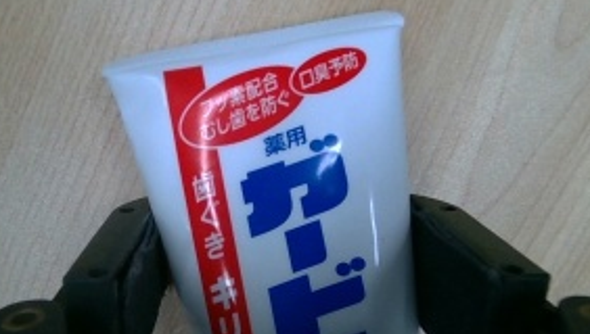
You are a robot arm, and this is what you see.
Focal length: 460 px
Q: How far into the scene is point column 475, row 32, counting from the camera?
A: 11.0 centimeters.
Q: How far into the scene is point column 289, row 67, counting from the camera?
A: 8.7 centimeters.
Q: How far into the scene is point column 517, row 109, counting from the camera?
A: 11.2 centimeters.
